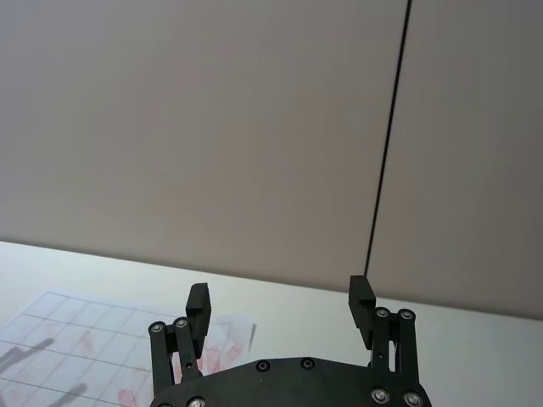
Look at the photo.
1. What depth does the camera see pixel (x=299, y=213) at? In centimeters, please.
about 41.8 centimeters
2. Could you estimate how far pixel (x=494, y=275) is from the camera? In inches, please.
about 15.3 inches
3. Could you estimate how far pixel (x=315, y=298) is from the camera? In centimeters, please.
about 43.8 centimeters
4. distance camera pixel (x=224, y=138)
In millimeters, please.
about 402 millimeters
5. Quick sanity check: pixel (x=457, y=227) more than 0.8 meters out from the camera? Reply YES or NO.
NO
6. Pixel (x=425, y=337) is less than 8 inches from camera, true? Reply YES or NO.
NO
